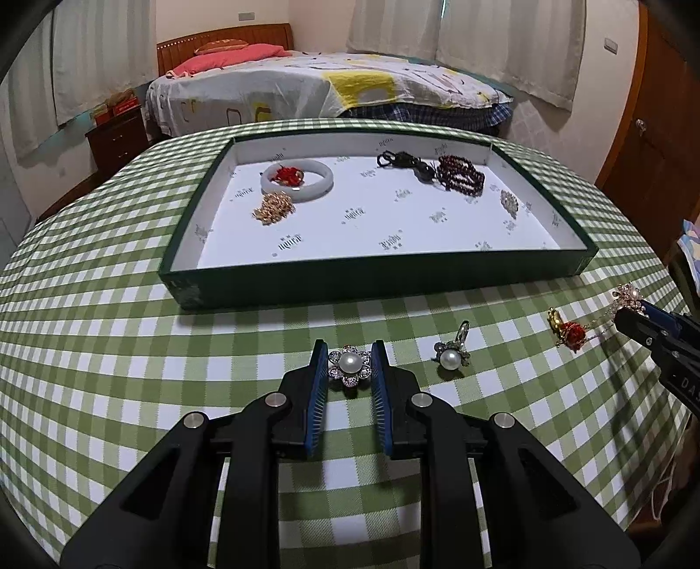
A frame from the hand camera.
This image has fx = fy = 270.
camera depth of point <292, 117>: 53.7 centimeters
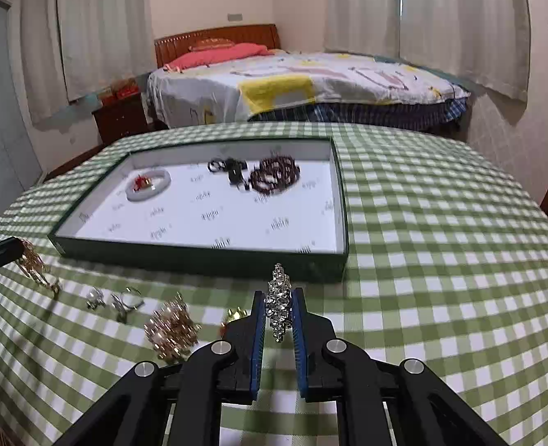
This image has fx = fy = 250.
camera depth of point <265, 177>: 30.7 centimeters
